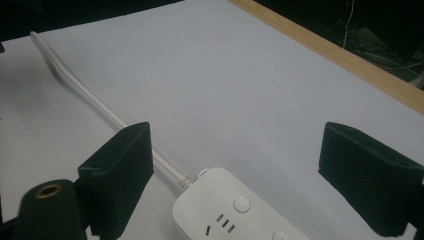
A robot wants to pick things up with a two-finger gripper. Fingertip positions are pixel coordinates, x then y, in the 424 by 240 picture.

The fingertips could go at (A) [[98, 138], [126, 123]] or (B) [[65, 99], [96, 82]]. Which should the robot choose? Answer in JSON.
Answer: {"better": "B", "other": "off_balance"}

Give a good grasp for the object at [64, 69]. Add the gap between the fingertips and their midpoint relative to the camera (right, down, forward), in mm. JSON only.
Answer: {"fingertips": [[80, 104], [100, 93]], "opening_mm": 30, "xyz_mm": [-170, -30, 306]}

